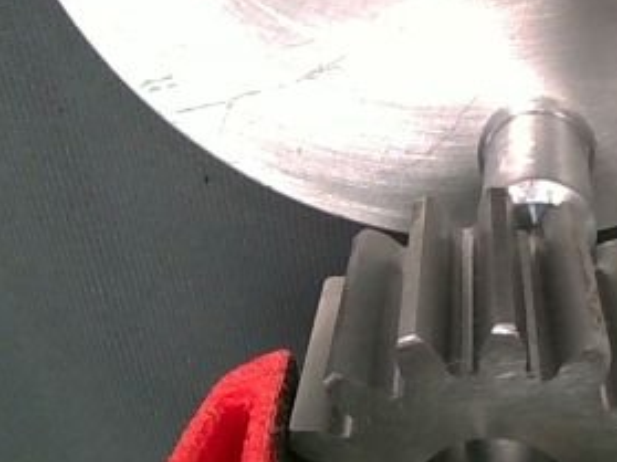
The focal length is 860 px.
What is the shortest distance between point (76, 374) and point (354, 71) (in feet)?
0.288

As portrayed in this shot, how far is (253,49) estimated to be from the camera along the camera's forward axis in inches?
4.83

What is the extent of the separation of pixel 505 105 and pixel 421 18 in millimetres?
17

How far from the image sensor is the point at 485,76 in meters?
0.116

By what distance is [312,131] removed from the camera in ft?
0.417

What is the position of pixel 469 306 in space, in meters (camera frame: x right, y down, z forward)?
(0.016, 0.007, 0.083)

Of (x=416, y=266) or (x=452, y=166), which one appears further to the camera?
(x=452, y=166)

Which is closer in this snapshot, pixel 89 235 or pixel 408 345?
pixel 408 345

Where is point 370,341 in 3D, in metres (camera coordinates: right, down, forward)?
(0.006, 0.011, 0.083)

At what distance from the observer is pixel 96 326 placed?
0.542 feet

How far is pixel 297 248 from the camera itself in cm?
14.7

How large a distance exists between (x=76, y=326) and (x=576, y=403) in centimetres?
11.2

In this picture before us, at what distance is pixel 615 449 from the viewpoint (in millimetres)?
79

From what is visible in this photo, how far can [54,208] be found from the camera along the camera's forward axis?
154mm

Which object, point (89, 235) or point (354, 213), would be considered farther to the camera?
point (89, 235)

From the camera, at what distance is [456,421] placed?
8.0cm

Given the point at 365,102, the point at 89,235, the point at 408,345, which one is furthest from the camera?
the point at 89,235

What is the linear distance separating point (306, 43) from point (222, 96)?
0.051 ft

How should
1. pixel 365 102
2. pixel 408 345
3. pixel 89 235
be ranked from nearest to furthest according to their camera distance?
pixel 408 345 → pixel 365 102 → pixel 89 235

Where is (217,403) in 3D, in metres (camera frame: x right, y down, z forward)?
(-0.009, 0.017, 0.086)

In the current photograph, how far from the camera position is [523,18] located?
0.364ft

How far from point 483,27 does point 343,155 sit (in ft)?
0.094

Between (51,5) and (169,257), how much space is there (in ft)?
0.152
